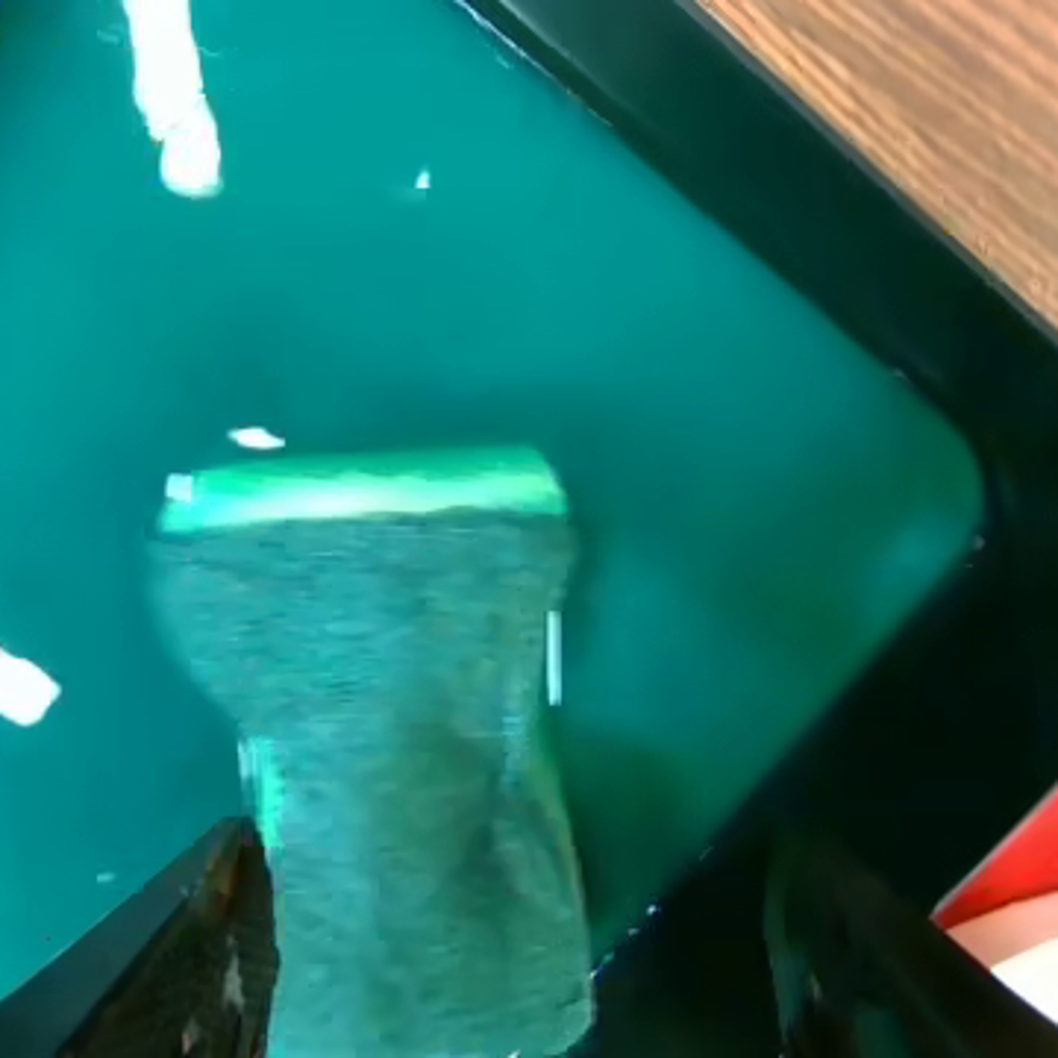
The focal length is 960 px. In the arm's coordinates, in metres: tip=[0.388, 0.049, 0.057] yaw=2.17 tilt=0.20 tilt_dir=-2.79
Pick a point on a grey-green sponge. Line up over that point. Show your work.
Grey-green sponge: pixel (374, 645)
Going straight down, the gripper lands at: (502, 695)
Error right in the picture ≈ -0.017 m
Error up in the picture ≈ 0.008 m
Picture right, in the arm's axes = (cos(yaw), sin(yaw)) = (cos(2.17), sin(2.17)) = (-0.564, 0.826)
Picture up, in the arm's axes = (-sin(yaw), cos(yaw)) = (-0.826, -0.564)
Move = error right * picture right + error up * picture up = -0.017 * (-0.564, 0.826) + 0.008 * (-0.826, -0.564) = (0.003, -0.019) m
Goal = tip + move = (0.388, 0.049) + (0.003, -0.019) = (0.391, 0.030) m
Distance to move = sqrt(0.003^2 + (-0.019)^2) = 0.019 m
Lined up to begin with (within 0.02 m)? 0.019 < 0.02, so yes
